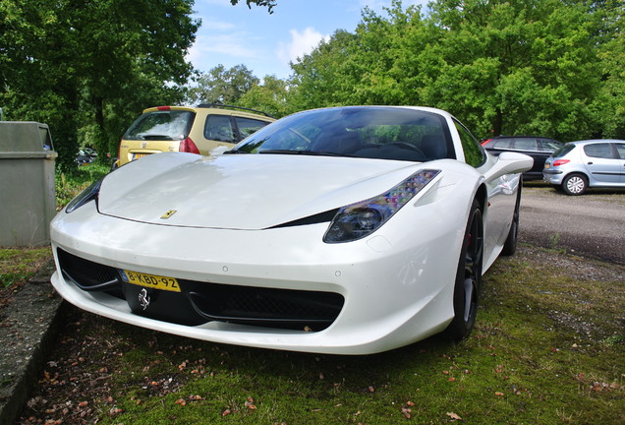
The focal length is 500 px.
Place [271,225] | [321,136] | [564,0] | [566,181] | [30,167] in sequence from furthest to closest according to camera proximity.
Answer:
[564,0] > [566,181] > [30,167] > [321,136] > [271,225]

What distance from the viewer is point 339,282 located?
185 centimetres

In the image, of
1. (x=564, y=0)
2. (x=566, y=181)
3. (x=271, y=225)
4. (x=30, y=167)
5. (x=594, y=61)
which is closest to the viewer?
(x=271, y=225)

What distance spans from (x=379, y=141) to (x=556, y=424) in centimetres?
184

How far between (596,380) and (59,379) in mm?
2342

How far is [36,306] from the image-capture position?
8.79 ft

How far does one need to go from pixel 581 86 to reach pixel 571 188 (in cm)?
912

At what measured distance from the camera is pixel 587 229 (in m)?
6.93

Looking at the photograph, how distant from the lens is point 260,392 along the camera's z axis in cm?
204

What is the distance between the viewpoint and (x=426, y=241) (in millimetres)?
2023

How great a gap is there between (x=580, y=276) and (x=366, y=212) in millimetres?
2849

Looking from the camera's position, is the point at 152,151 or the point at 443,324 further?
the point at 152,151

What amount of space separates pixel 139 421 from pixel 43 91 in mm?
16848

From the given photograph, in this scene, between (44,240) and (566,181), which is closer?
(44,240)

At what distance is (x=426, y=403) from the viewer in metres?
1.97

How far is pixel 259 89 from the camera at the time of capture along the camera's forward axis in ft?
183

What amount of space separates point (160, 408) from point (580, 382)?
5.82ft

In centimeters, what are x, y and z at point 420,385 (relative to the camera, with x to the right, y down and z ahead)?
(46, 74, 212)

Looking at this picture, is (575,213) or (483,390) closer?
(483,390)

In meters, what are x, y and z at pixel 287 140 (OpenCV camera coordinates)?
(-0.17, -0.49, 3.38)

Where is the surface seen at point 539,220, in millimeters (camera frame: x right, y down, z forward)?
(3491, 129, 7652)

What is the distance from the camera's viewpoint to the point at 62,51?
1550 cm

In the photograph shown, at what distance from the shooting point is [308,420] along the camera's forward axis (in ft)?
6.04
